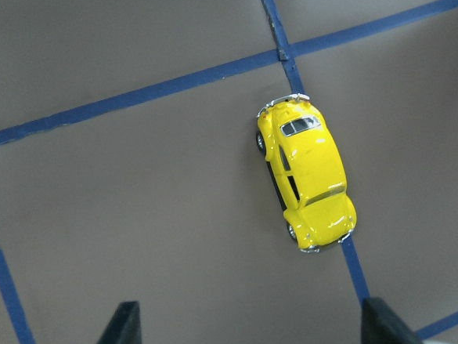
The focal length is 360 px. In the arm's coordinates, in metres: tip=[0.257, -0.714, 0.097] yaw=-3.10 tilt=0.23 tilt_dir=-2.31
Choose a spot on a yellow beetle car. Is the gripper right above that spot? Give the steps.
Yellow beetle car: pixel (295, 141)
Spot straight below the gripper: (215, 263)
Gap right in the image ≈ 0.049 m
Gap up in the image ≈ 0.083 m
Image right, in the arm's axes = (cos(yaw), sin(yaw)) = (cos(-3.10), sin(-3.10)) = (-0.999, -0.042)
Image up, in the arm's axes = (-sin(yaw), cos(yaw)) = (0.042, -0.999)
Move = gap right × image right + gap up × image up = 0.049 × (-0.999, -0.042) + 0.083 × (0.042, -0.999) = (-0.045, -0.085) m
New position = tip + move = (0.257, -0.714) + (-0.045, -0.085) = (0.212, -0.799) m
Distance to move = √((-0.045)² + (-0.085)²) = 0.096 m
Lined up (within 0.02 m)? 0.096 ≥ 0.02, so no
